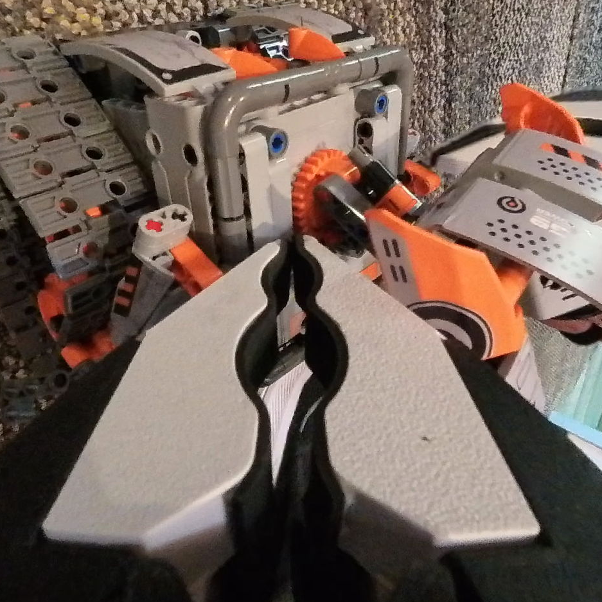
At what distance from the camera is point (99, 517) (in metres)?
0.065

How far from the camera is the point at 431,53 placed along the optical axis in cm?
37.7

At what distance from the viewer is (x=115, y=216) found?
153 mm

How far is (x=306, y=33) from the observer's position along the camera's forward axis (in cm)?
16.0

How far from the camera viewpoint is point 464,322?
0.111m

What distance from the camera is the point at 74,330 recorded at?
17.1 centimetres

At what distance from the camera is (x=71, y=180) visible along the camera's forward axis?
15.0cm

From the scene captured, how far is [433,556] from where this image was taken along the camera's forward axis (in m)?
0.062

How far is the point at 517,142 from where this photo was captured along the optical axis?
0.437 ft
